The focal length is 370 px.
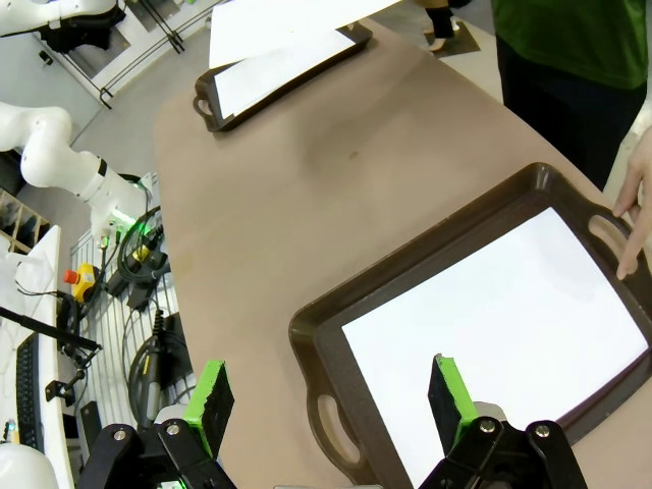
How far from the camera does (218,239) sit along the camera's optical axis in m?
0.58

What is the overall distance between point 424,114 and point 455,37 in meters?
1.85

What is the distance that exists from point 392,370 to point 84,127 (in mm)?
5164

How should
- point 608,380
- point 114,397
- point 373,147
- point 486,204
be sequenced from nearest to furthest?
point 608,380 → point 486,204 → point 373,147 → point 114,397

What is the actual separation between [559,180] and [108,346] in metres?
0.98

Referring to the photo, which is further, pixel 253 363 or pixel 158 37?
pixel 158 37

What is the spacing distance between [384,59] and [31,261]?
130.6 cm

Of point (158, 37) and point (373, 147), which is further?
point (158, 37)

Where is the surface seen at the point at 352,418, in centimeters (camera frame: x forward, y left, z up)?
(37.4, -2.8, -17.8)

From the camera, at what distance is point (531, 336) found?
1.117 ft

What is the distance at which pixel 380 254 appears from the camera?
459 millimetres

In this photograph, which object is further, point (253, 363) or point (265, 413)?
point (253, 363)

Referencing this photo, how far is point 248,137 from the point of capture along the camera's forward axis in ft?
2.22

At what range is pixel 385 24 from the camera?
2194 mm

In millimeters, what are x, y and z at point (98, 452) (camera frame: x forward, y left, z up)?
(74, 61, -52)

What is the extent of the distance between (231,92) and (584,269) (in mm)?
775

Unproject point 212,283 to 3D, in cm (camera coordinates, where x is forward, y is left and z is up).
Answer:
(54.3, 17.6, -4.4)

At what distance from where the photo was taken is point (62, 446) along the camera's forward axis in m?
0.62

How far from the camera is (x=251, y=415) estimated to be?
1.396 feet

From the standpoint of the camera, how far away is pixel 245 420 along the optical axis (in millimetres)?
425

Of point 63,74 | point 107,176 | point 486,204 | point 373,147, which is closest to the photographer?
point 486,204

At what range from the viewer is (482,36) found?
71.13 inches

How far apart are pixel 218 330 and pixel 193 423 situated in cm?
42.5
